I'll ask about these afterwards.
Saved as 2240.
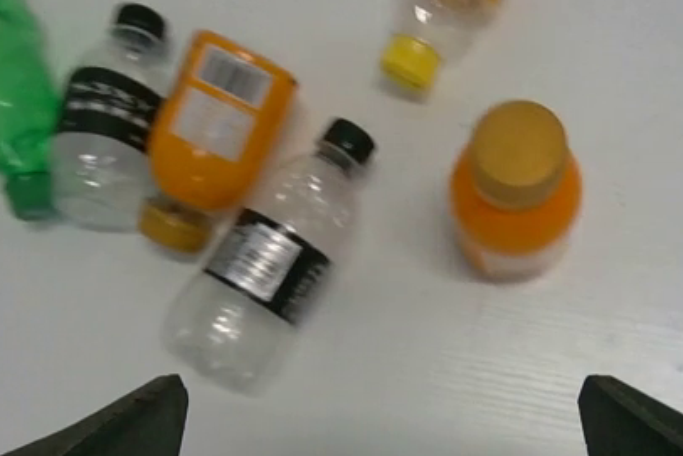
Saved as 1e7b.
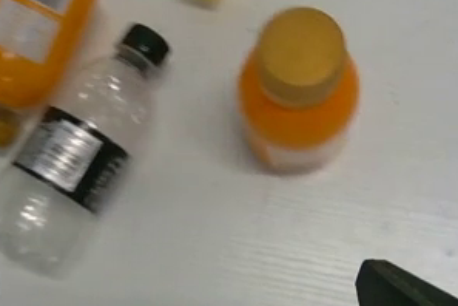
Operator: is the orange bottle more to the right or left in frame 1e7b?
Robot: Left
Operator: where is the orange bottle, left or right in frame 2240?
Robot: Left
